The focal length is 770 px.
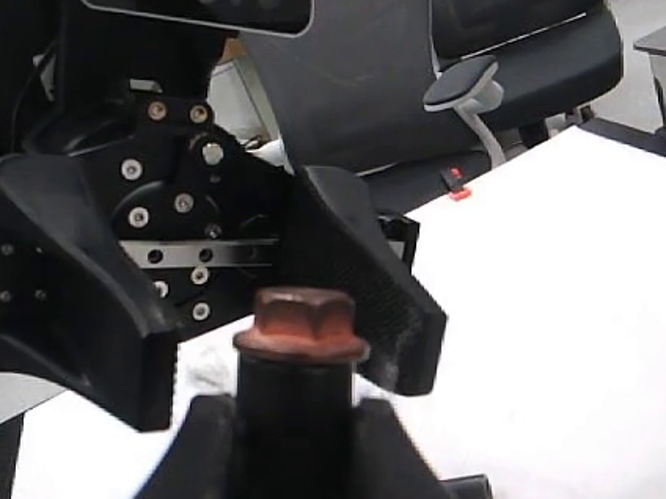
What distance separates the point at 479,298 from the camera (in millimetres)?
588

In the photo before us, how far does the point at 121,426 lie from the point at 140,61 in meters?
0.474

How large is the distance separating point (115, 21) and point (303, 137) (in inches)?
55.74

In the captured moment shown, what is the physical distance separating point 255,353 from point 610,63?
5.656 feet

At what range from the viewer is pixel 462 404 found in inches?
19.39

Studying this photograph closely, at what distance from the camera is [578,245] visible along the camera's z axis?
1.962 ft

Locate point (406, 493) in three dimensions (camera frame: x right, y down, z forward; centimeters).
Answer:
(0.8, 2.8, 9.0)

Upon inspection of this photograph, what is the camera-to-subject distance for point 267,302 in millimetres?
104

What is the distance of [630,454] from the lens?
0.410 m

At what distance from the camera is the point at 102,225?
15.5 centimetres

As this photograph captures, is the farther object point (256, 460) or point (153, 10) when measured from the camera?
point (153, 10)

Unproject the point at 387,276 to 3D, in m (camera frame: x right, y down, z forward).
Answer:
(0.012, 0.006, 0.172)

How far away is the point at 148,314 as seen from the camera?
0.131 metres

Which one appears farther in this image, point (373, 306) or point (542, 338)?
point (542, 338)

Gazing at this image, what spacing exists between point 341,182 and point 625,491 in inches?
10.58

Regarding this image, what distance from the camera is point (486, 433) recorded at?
46.1 centimetres

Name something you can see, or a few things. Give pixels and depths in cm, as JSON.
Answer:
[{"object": "black sleeve", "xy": [285, 493], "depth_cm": 10.0}, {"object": "copper bolt", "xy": [300, 331], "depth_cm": 10.2}]

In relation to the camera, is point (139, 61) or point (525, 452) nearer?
point (139, 61)
